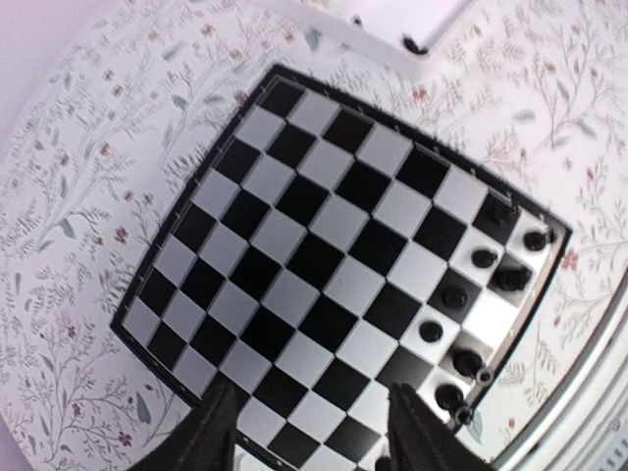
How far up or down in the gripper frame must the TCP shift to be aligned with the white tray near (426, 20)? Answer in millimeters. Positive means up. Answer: 155
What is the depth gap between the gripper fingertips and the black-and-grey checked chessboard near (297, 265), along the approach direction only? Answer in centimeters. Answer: 13.8
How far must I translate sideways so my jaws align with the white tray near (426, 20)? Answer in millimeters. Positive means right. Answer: 108
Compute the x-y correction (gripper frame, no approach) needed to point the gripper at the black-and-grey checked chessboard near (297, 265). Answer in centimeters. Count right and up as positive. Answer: (-1.0, -3.5)
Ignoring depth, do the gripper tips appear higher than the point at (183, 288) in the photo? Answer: no
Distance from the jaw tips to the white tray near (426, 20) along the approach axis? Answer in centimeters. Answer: 26.1
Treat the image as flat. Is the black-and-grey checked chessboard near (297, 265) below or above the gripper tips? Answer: above
